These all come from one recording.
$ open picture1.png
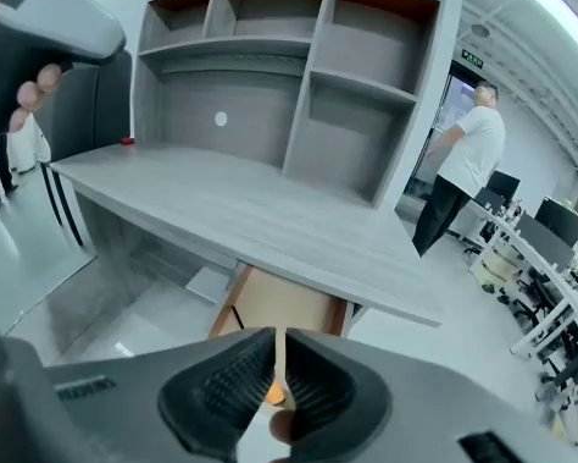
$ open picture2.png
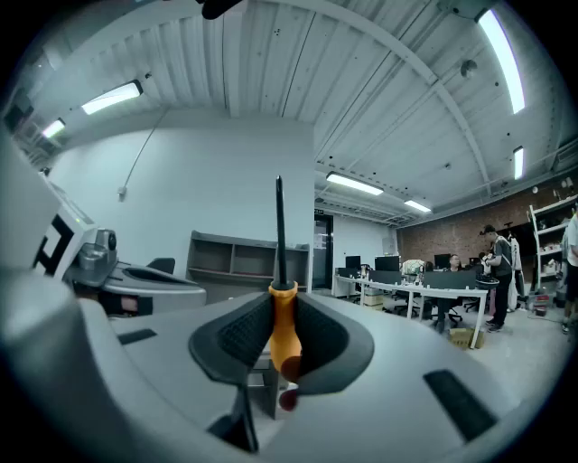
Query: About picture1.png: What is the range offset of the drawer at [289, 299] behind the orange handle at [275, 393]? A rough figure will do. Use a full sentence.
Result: The depth offset of the drawer at [289, 299] relative to the orange handle at [275, 393] is 0.11 m.
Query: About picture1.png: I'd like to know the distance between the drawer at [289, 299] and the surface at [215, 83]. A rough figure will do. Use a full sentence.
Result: The distance of the drawer at [289, 299] from the surface at [215, 83] is about 0.72 m.
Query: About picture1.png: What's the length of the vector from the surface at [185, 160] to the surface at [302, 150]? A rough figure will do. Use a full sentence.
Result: The real-world distance between the surface at [185, 160] and the surface at [302, 150] is approximately 0.34 m.
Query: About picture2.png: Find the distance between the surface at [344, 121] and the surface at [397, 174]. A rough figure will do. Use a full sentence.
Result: Taking depth into account, the surface at [344, 121] and the surface at [397, 174] are 1.76 m apart.
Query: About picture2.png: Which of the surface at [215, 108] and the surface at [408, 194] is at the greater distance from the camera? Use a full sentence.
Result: Between the surface at [215, 108] and the surface at [408, 194], the one lying at greater depth is the surface at [408, 194].
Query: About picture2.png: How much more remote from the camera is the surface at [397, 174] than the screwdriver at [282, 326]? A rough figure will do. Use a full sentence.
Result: Along the optical axis, the surface at [397, 174] is offset behind the screwdriver at [282, 326] by 2.15 m.
